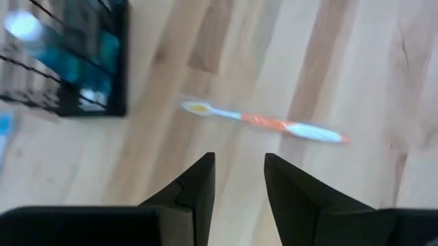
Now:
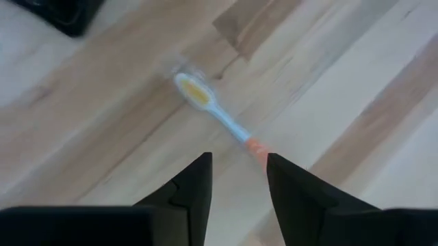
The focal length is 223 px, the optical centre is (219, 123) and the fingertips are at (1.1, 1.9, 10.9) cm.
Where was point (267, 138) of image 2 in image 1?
[253, 110]
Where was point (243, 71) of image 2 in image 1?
[219, 80]
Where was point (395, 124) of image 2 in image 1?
[330, 55]
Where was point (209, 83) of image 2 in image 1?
[202, 98]
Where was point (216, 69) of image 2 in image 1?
[202, 89]
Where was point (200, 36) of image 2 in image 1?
[184, 77]
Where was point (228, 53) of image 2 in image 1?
[204, 76]
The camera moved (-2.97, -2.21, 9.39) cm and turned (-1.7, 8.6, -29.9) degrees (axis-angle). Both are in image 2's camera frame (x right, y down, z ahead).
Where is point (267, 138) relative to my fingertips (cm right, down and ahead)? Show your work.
Match in image 1: (253, 110)
Lens distortion: small
Corrected for the turn = (253, 110) rotated by (1.7, -8.6, 29.9) degrees = (224, 114)
Parallax in x = 224 - 267 = -43 px
Pixels from centre = 224 - 219 = 5 px
Depth = (focal length * move right - pixels from centre * move ahead) / parallax = (223 * (-2.97) - 5 * 9.39) / (-43) = (-662.31 - 46.95) / (-43) = -709.26 / (-43) = 16.5 cm
Right of the camera = (x - centre x) * depth / focal length = (267 - 219) * 16.5 / 223 = 3.6 cm
Down from the camera = (y - centre y) * depth / focal length = (138 - 123) * 16.5 / 223 = 1.1 cm
From the fingertips = (right, down, depth) - fingertips = (3.6, 1.1, 16.5) - (1.1, 1.9, 10.9) = (2.5, -0.8, 5.6) cm
Between the fingers? no
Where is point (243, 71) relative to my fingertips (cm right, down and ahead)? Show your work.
Match in image 1: (219, 80)
Lens distortion: small
Corrected for the turn = (219, 80) rotated by (1.7, -8.6, 29.9) degrees = (210, 70)
Parallax in x = 210 - 243 = -33 px
Pixels from centre = 210 - 219 = -9 px
Depth = (focal length * move right - pixels from centre * move ahead) / parallax = (223 * (-2.97) - (-9) * 9.39) / (-33) = (-662.31 - (-84.51)) / (-33) = -577.8 / (-33) = 17.5 cm
Right of the camera = (x - centre x) * depth / focal length = (243 - 219) * 17.5 / 223 = 1.9 cm
Down from the camera = (y - centre y) * depth / focal length = (71 - 123) * 17.5 / 223 = -4.1 cm
From the fingertips = (right, down, depth) - fingertips = (1.9, -4.1, 17.5) - (1.1, 1.9, 10.9) = (0.8, -6.0, 6.6) cm
Between the fingers? no
